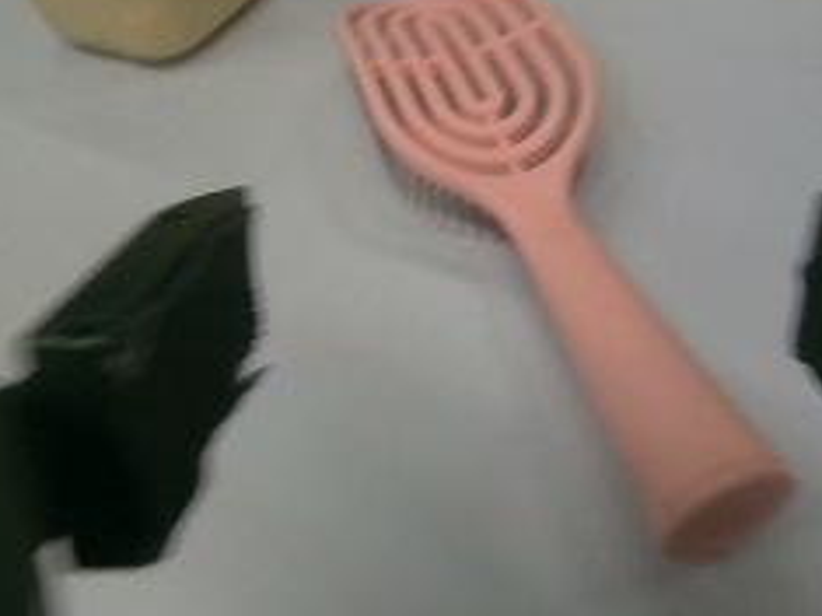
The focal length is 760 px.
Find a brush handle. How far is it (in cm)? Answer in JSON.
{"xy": [711, 474], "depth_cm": 14.6}
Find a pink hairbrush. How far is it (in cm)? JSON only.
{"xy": [473, 75], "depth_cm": 24.9}
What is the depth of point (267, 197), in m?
0.263
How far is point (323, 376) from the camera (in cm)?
21.1
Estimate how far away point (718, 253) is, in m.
0.226
